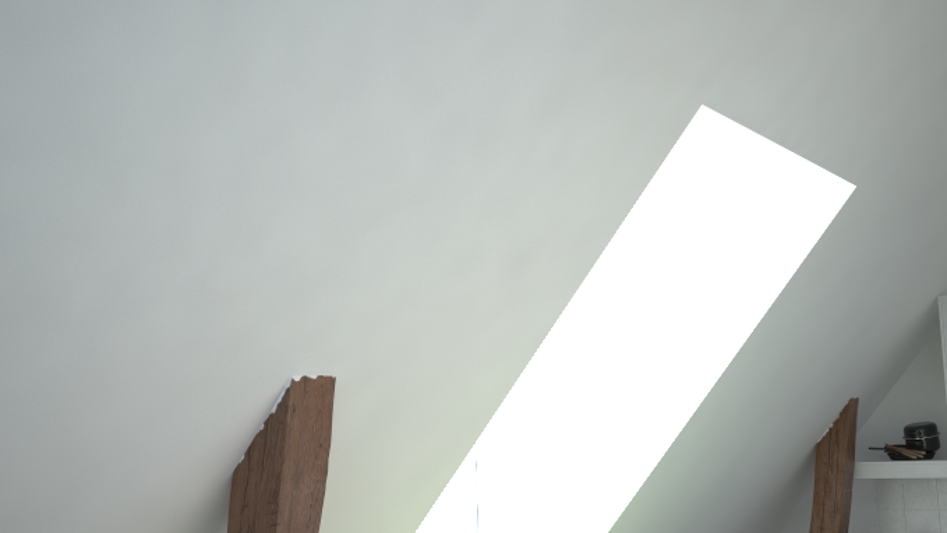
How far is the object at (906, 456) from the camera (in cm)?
643.7
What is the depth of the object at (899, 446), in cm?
651.0
